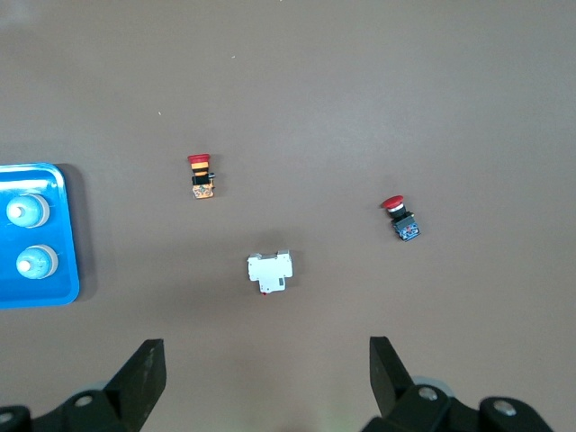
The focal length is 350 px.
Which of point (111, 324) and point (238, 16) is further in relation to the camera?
point (111, 324)

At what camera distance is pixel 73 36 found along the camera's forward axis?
24.28 inches

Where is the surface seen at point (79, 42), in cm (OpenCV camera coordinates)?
(-37.7, -31.3, 61.8)

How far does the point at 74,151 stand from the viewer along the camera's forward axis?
640 millimetres

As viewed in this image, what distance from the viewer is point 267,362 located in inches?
26.85

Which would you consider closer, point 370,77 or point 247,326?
point 370,77

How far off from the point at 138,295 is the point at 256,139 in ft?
1.230

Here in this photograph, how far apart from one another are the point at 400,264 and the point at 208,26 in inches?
21.75

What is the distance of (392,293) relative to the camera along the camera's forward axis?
2.168ft

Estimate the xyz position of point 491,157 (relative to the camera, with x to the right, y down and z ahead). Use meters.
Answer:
(0.366, -0.108, 0.626)

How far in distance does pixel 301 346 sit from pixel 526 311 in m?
0.437

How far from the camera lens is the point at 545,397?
676 millimetres

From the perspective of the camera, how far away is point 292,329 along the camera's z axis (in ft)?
2.208

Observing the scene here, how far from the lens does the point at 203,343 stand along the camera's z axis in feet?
2.229

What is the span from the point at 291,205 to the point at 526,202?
432mm

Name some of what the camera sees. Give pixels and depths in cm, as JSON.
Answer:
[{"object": "white breaker-like block", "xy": [272, 272], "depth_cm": 62.6}]

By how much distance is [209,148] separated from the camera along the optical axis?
636 millimetres
